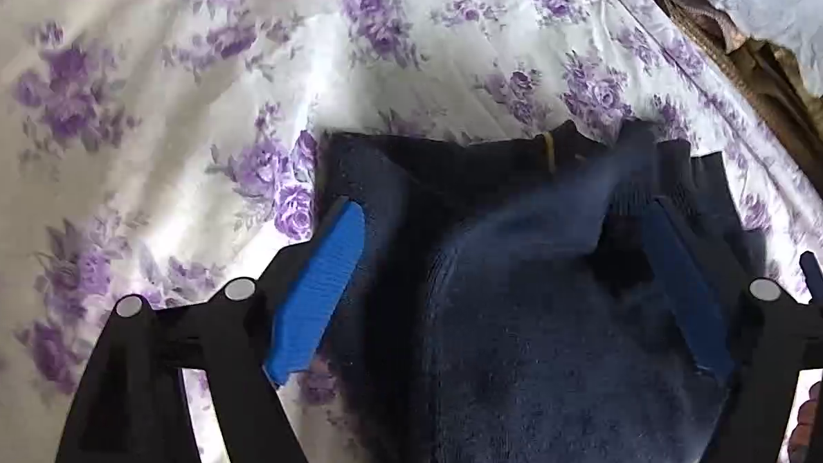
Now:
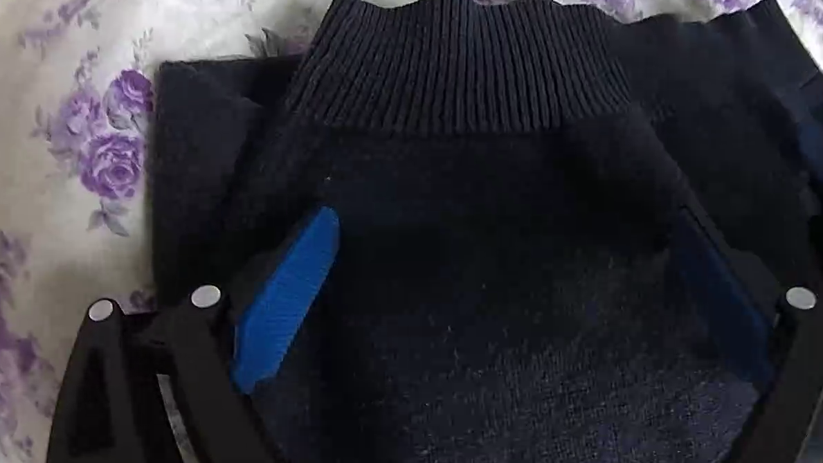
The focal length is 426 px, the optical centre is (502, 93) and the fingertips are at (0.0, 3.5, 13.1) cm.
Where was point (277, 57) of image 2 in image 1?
[399, 135]
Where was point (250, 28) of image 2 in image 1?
[381, 106]
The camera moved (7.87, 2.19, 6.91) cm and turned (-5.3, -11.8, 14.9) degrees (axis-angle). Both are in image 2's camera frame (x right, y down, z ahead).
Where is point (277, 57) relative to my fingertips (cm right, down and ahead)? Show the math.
Same point in image 1: (399, 135)
Lens distortion: too large to triangulate
Depth ≈ 13.3 cm
Right of the camera ≈ -7.8 cm
Down from the camera ≈ -1.3 cm
From the fingertips = (right, down, depth) - fingertips = (-7.8, -1.3, 13.3) - (0.0, 3.5, 13.1) = (-7.8, -4.8, 0.2) cm
Would closing now pinch that exact spot? no
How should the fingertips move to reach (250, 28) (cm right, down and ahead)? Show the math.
Same point in image 1: (381, 106)
Lens distortion: too large to triangulate
Depth ≈ 13.6 cm
Right of the camera ≈ -9.3 cm
Down from the camera ≈ -2.4 cm
From the fingertips = (right, down, depth) - fingertips = (-9.3, -2.4, 13.6) - (0.0, 3.5, 13.1) = (-9.3, -5.9, 0.5) cm
Would closing now pinch that exact spot? no
